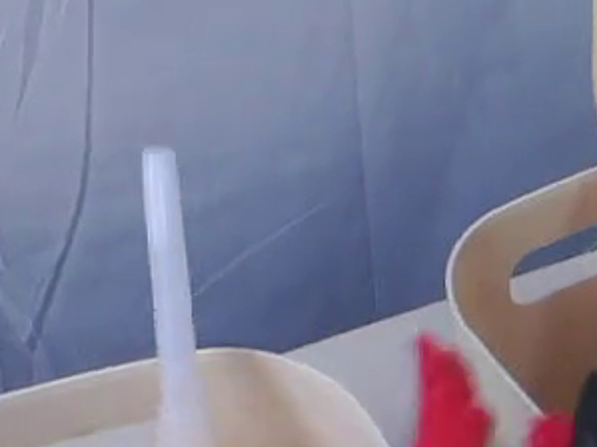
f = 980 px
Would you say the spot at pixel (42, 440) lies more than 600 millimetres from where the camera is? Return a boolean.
false

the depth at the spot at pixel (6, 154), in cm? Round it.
56 centimetres

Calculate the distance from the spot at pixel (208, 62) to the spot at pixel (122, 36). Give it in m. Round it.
0.05 metres

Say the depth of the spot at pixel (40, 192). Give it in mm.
590 millimetres

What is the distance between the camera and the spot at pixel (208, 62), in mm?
567 millimetres

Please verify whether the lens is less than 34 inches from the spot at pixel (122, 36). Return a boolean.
true

